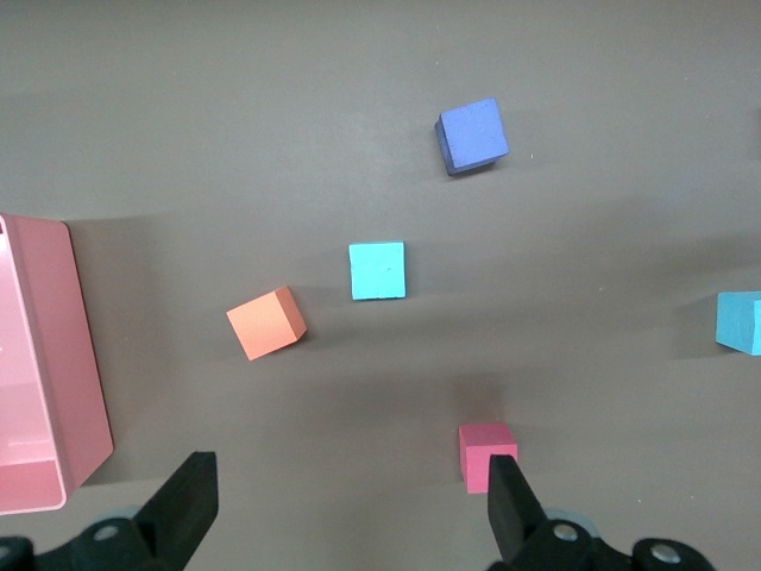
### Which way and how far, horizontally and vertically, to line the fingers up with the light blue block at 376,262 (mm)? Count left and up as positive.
[-1, +63]

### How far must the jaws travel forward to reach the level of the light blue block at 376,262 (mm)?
335

